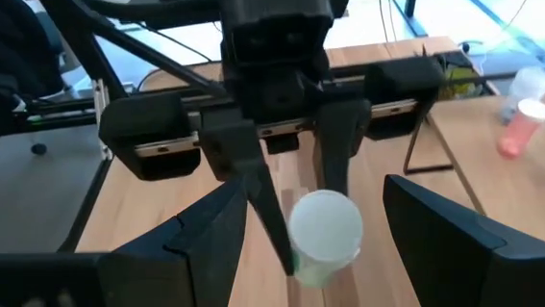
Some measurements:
The gripper needs to line up with the white cap at pixel (532, 109); what side-to-side move does that take in inches? Just the number. Count right as positive.
8.6
If I wanted my jaws lined up with the white bottle at pixel (531, 84), how far would I slide sideways in inches? Just the number. Use signs: + is right.
9.6
With 5 inches more along my pointing direction, would I still be short of the white cap at pixel (532, 109)?
Yep
